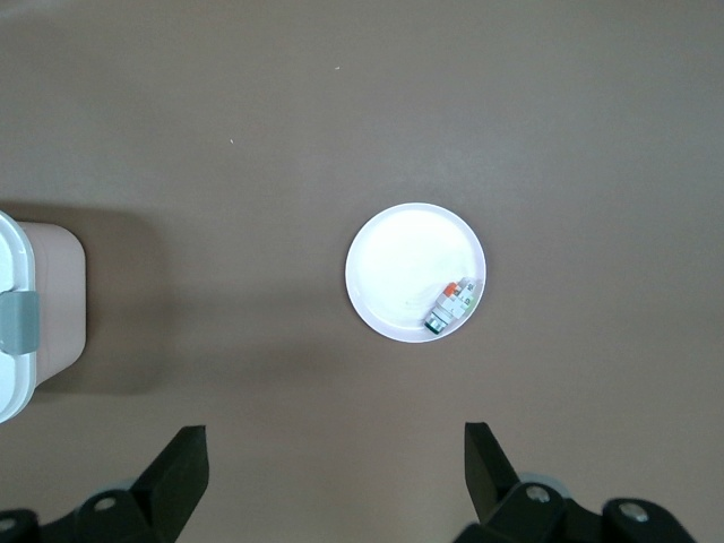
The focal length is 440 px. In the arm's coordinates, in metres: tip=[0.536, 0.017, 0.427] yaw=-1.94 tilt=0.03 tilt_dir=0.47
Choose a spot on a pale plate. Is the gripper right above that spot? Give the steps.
Pale plate: at (415, 248)
Where the gripper would land: (361, 288)
Gap right in the image: about 0.073 m
Gap up in the image: about 0.052 m
Image right, in the arm's axes = (cos(yaw), sin(yaw)) = (cos(-1.94), sin(-1.94)) = (-0.361, -0.933)
Image up, in the arm's axes = (-sin(yaw), cos(yaw)) = (0.933, -0.361)
Move = gap right * image right + gap up * image up = 0.073 * (-0.361, -0.933) + 0.052 * (0.933, -0.361) = (0.022, -0.087) m
Goal = tip + move = (0.536, 0.017) + (0.022, -0.087) = (0.558, -0.070) m
Distance to move = sqrt(0.022^2 + (-0.087)^2) = 0.090 m
Lined up (within 0.02 m)? 0.090 >= 0.02, so no
